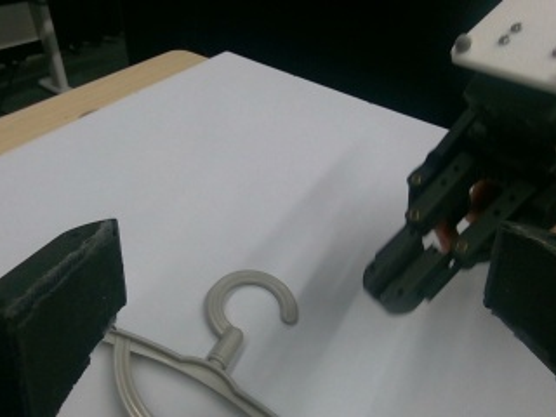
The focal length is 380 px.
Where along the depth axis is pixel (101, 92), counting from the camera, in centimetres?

Pixel (101, 92) sits about 50.5 centimetres away.

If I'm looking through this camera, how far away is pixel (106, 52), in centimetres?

Somewhere near 208.3 centimetres.

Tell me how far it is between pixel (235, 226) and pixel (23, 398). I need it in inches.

approx 10.9 inches

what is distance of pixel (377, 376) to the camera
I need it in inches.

That's 9.9 inches.

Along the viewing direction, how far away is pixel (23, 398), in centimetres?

The depth is 5.7 centimetres.

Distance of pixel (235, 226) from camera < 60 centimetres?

yes

